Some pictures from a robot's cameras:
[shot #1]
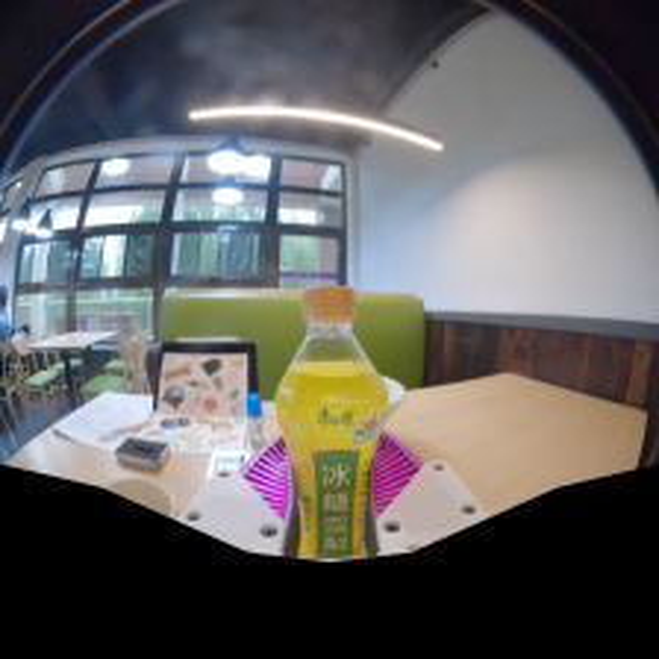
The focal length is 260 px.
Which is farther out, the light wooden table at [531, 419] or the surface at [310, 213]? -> surface at [310, 213]
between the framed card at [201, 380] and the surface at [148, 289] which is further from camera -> surface at [148, 289]
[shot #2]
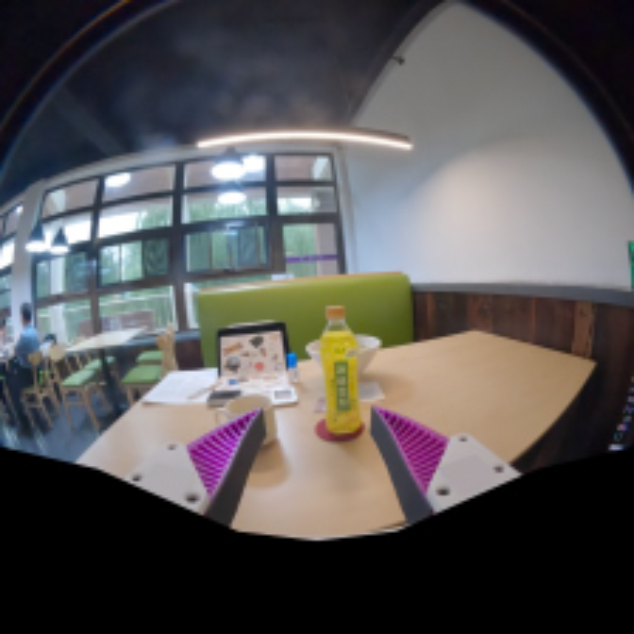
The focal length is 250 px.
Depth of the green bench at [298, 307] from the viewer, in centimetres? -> 139.7
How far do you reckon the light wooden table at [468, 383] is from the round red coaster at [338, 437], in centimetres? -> 37.0
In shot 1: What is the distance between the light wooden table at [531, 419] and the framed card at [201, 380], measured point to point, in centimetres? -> 73.4
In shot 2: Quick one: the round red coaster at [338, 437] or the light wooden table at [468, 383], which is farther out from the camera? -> light wooden table
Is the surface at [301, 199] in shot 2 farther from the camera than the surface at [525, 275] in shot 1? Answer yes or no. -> yes
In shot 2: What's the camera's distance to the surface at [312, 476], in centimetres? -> 31.5
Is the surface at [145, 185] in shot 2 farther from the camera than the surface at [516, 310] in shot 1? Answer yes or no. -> yes
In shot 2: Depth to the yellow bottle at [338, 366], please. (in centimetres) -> 40.1
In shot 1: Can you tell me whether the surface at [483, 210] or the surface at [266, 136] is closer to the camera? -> surface at [483, 210]
